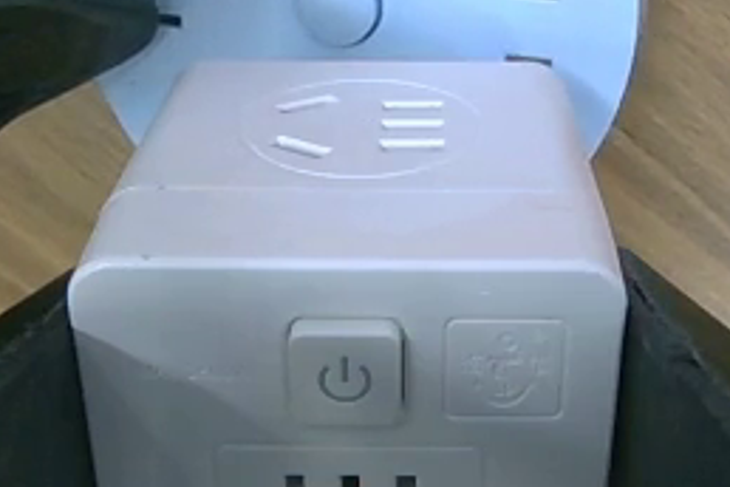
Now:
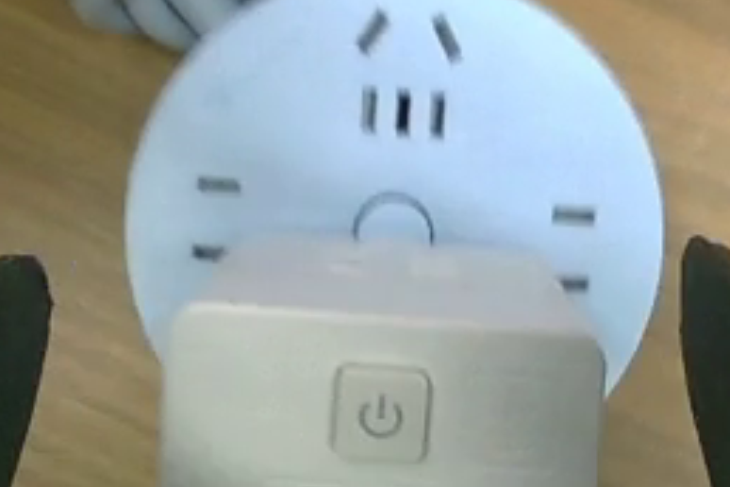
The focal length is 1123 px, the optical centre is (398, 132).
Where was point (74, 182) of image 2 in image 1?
out of view
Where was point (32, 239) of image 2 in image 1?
out of view
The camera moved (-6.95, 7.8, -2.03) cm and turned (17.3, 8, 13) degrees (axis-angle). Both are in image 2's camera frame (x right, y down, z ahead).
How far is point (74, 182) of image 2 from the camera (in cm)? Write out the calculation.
Match in image 1: out of view, so can't triangulate
Estimated depth ≈ 23.8 cm
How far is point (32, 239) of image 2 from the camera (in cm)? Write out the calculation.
Match in image 1: out of view, so can't triangulate
Estimated depth ≈ 23.8 cm
